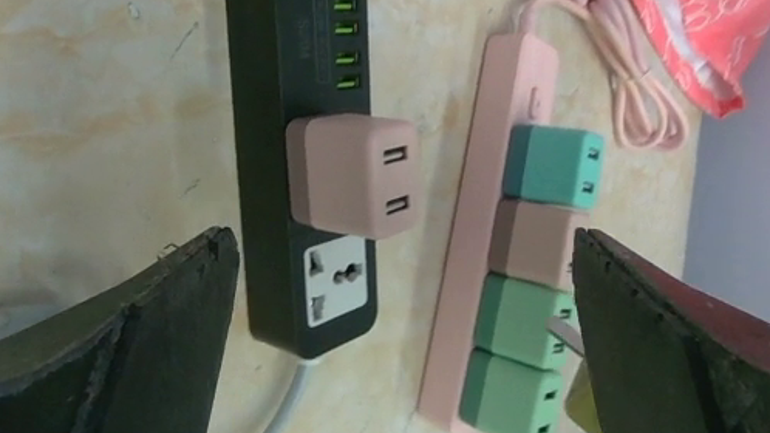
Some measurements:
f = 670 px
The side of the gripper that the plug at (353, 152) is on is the left.
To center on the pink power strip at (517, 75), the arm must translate right.
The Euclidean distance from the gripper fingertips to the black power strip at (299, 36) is 0.129 m.
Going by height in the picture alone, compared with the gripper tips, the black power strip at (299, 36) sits higher.
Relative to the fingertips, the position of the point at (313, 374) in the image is lower.
